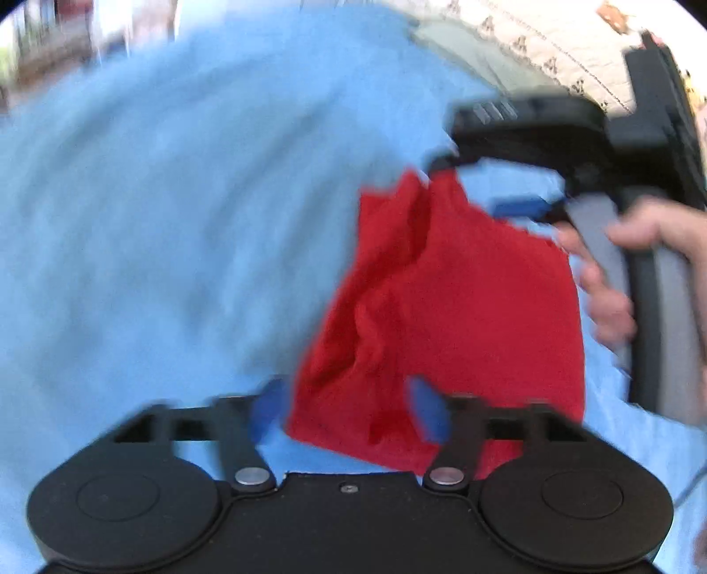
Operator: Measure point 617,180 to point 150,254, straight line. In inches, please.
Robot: The actual distance between point 617,180 and point 150,254 is close to 12.1 inches.
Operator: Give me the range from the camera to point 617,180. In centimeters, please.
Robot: The camera is separated from point 617,180 by 15.0 centimeters.
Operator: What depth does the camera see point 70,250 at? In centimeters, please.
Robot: Relative to the camera, point 70,250 sits at a depth of 16.2 centimeters.
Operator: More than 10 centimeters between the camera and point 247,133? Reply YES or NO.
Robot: YES
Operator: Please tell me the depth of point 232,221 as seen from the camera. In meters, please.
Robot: Relative to the camera, point 232,221 sits at a depth of 0.220 meters.
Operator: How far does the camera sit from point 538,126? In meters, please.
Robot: Measured from the camera, point 538,126 is 0.140 meters away.
